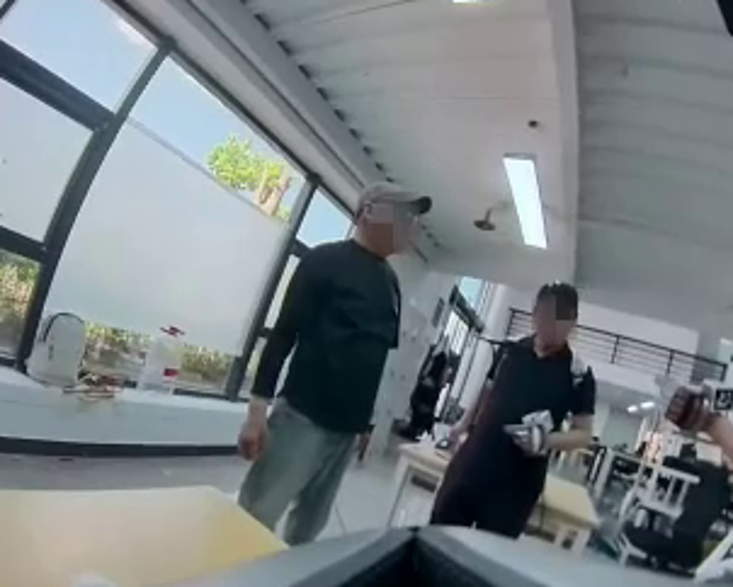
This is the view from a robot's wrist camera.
5 metres — is point column 132, row 141 closer than that to the camera?
yep

3 metres — is point column 188, row 289 closer than that to the camera?
yep

2 metres — is point column 413, row 335 closer than that to the camera?
nope

5 metres — is point column 503, row 134 closer than that to the camera?
yep

